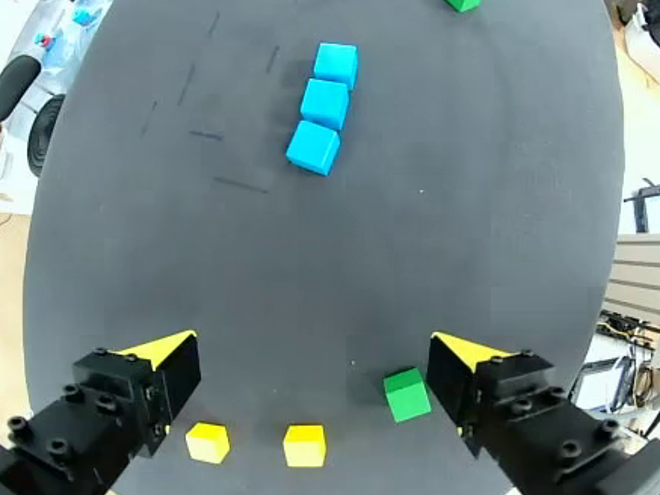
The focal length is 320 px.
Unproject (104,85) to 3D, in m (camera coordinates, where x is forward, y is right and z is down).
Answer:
(0.273, -0.270, -0.190)

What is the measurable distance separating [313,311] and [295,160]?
121mm

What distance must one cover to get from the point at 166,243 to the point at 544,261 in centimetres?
34.4

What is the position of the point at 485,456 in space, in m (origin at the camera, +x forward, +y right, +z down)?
(0.243, 0.159, 0.215)

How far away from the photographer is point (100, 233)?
27.7 centimetres

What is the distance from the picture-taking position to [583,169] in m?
0.23

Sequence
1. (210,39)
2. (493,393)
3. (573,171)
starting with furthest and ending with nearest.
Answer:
(210,39), (573,171), (493,393)

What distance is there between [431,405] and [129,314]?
304 mm

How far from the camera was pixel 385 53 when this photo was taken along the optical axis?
245mm

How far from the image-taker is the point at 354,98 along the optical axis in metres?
0.25

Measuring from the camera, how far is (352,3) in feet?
0.81

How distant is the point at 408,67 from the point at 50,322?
51.4 centimetres

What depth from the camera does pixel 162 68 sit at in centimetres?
26.6

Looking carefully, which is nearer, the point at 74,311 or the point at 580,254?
the point at 580,254

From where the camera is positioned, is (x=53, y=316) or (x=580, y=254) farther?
(x=53, y=316)

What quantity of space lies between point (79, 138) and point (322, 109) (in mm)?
303

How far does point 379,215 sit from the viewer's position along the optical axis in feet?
0.82

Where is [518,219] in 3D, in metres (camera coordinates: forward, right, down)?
(0.238, 0.162, -0.021)

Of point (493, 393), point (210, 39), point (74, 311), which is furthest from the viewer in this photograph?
point (74, 311)

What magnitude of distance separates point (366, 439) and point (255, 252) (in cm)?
20.0

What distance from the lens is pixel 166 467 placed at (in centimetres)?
27.8

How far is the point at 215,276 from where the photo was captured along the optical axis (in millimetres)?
265

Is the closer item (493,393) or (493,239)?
(493,393)
